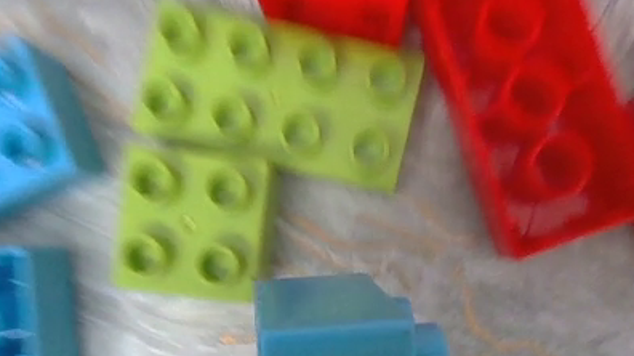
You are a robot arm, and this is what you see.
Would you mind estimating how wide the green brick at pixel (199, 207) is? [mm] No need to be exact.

33

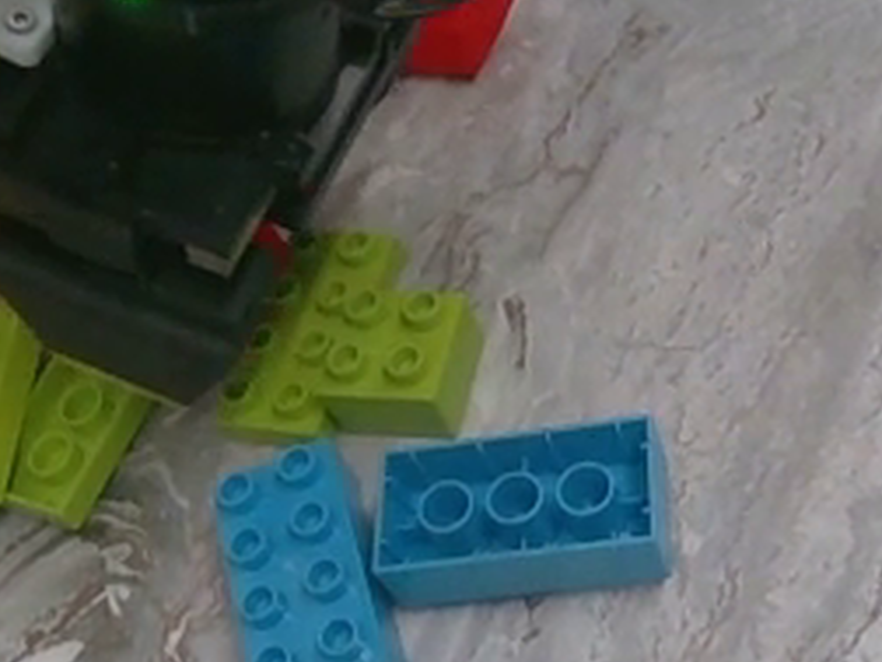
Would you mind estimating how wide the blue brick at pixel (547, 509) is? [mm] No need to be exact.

36

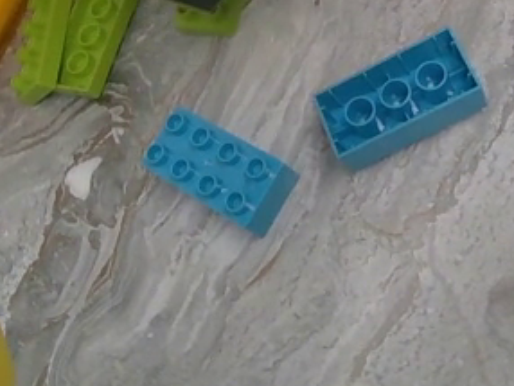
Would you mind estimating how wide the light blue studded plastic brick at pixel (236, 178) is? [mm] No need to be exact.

30

